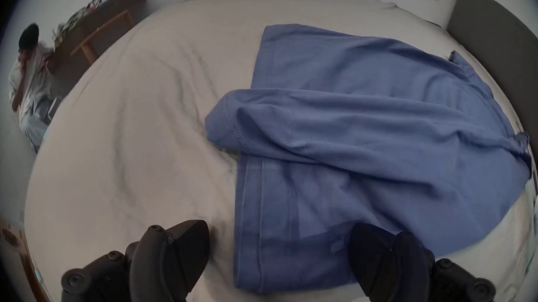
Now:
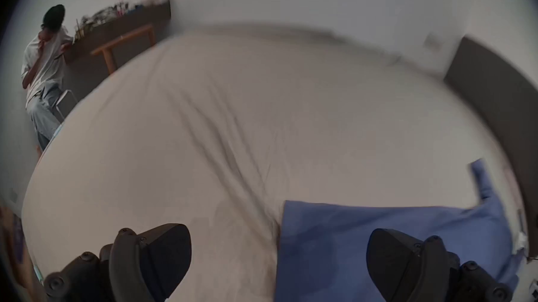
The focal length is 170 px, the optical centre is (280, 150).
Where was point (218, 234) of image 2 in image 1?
[167, 181]
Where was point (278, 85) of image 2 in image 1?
[254, 22]
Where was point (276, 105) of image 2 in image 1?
[251, 37]
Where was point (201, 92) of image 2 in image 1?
[171, 44]
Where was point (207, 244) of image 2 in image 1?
[154, 197]
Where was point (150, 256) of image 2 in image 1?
on the gripper
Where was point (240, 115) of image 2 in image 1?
[208, 51]
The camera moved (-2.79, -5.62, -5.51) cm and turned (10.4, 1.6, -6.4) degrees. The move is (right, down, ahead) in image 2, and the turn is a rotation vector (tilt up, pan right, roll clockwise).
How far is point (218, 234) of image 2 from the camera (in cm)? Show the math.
Match in image 1: (167, 181)
Lens distortion: too large to triangulate
Depth by eye ≈ 15.8 cm
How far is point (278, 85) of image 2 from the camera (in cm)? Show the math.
Match in image 1: (254, 22)
Lens distortion: too large to triangulate
Depth by eye ≈ 36.3 cm
